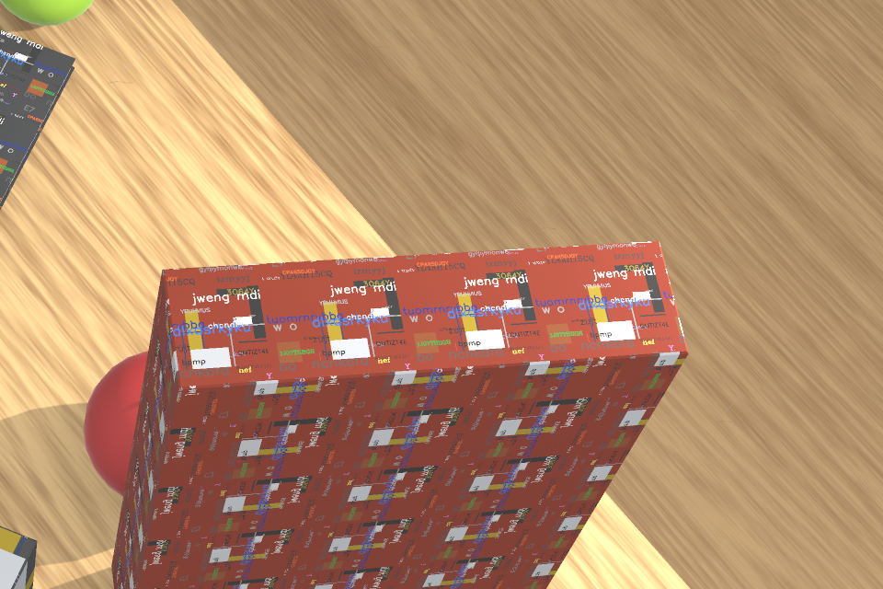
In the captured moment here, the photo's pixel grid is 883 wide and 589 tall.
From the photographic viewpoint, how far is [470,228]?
2.336m

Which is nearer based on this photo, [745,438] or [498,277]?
[498,277]

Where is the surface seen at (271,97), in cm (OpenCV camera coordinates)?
(-18.1, -21.0, 237.0)

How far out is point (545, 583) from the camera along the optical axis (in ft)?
3.449

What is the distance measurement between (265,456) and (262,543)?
8.8 centimetres

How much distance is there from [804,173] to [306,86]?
21.94 inches

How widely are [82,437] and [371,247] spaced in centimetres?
19.1

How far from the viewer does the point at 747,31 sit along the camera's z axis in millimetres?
2544

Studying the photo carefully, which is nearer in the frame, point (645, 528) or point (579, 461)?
point (579, 461)

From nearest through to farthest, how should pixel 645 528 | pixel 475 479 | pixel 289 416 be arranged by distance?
pixel 289 416 < pixel 475 479 < pixel 645 528

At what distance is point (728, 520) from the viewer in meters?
2.222

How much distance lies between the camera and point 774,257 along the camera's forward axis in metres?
2.394

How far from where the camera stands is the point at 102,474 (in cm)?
105.8

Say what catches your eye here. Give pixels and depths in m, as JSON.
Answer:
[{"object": "box", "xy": [390, 417], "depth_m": 0.860}]

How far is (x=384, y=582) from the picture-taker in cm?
101.2

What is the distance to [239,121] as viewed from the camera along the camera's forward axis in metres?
1.213

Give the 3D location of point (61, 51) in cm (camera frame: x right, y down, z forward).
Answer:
(-20.7, -13.2, 121.3)

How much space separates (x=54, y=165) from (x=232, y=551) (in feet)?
1.021
